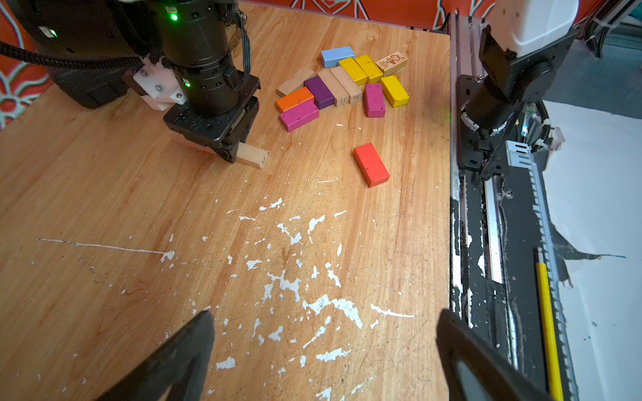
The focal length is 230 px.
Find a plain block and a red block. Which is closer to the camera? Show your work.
Plain block: at (304, 113), depth ≈ 37.1 cm
Red block: at (371, 164), depth ≈ 33.0 cm
Comparison: 33.0 < 37.1
Closer to the camera: red block
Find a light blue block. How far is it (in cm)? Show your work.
Location: (333, 56)
Edge pixels: (322, 59), (353, 53)
Span in the image = √((353 − 322)² + (59 − 53)²) = 32 px
Actual span ≈ 6.5 cm
Depth = focal length × actual span / span in the image = 230 × 6.5 / 32 = 46.7 cm
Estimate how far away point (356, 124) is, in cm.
38.1
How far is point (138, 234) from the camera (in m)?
0.295
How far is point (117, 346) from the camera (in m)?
0.241
